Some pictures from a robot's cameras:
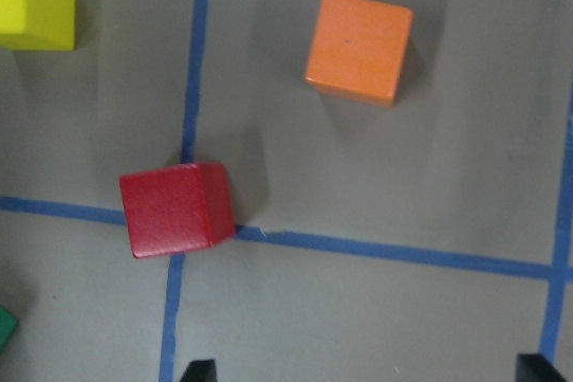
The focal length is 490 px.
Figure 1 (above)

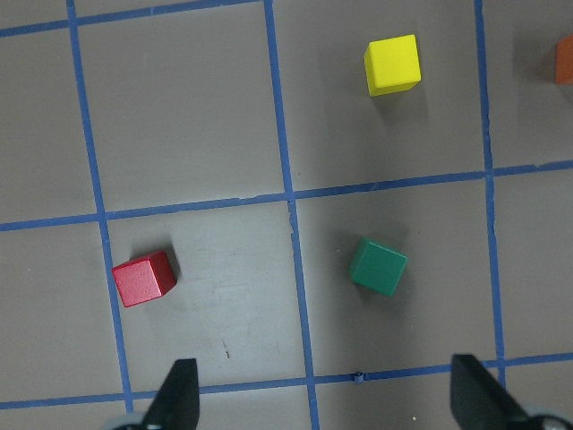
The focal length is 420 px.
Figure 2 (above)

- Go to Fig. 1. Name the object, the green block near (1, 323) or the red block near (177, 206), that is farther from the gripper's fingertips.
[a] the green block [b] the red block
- a
